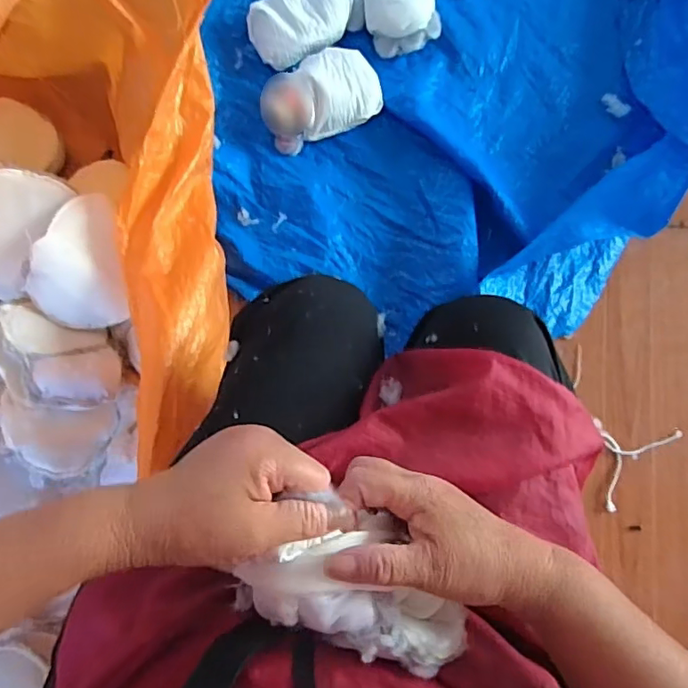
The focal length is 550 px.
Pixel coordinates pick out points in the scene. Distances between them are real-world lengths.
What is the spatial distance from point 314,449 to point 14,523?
0.197 meters

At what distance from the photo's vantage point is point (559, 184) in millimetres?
842

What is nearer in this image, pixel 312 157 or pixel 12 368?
pixel 12 368

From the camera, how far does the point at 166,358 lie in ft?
1.996

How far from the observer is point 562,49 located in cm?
87.5

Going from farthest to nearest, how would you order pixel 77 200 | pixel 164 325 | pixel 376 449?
pixel 77 200, pixel 164 325, pixel 376 449

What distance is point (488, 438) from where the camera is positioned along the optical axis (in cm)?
41.7

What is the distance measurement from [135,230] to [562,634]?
0.628 m

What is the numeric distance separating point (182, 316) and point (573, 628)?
0.501 m

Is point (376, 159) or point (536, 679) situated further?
point (376, 159)

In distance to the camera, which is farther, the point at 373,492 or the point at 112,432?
the point at 112,432

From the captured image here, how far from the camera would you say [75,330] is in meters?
0.744

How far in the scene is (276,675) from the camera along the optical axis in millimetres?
312

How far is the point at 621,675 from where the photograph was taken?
291 mm

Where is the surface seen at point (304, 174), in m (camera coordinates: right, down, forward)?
(-0.061, -0.263, 0.851)

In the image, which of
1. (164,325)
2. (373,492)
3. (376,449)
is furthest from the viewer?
(164,325)

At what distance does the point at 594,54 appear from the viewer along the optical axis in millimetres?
870

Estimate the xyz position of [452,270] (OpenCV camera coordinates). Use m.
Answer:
(0.153, -0.104, 0.776)

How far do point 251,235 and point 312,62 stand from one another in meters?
0.278

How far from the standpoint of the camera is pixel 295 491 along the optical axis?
31.3 cm

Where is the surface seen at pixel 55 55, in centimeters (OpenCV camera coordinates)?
(-39.8, -39.7, 75.9)

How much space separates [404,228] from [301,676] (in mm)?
654

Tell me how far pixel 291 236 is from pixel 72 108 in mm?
412
